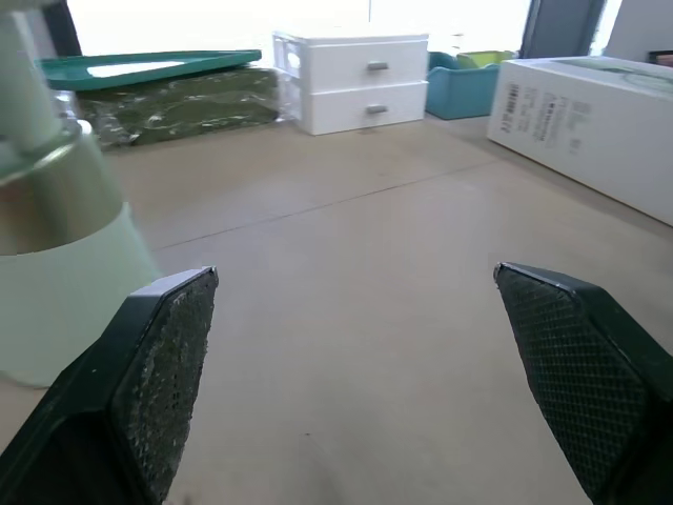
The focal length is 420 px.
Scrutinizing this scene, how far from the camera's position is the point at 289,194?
380 mm

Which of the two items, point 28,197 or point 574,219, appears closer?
point 28,197

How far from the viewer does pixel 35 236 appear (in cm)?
15.7

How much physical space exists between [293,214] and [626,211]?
0.975 ft

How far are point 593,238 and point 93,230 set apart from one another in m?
0.341

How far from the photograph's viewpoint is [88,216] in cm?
17.0

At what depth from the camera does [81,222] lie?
0.168 m

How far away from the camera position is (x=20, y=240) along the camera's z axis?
15.5 centimetres

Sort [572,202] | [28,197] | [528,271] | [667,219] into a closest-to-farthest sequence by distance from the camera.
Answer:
[528,271]
[28,197]
[667,219]
[572,202]

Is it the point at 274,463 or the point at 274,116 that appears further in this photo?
the point at 274,116

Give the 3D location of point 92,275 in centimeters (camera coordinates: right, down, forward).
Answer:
(-10.4, 1.0, 17.4)

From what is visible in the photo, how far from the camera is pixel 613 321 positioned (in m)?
0.068

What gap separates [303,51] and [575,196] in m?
0.316

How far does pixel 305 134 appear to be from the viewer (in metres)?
0.534

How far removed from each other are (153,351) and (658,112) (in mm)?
384

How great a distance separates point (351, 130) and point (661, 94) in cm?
32.7

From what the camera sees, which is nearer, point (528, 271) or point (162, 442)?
point (162, 442)

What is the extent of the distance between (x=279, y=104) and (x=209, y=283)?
458mm

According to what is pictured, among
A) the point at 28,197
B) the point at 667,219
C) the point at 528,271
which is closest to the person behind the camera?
the point at 528,271

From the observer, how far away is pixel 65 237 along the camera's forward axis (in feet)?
0.536

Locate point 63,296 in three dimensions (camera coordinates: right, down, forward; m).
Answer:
(-0.113, 0.018, 0.169)

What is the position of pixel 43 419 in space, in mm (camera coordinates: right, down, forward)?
(-39, 22, 54)

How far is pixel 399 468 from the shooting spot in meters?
0.157
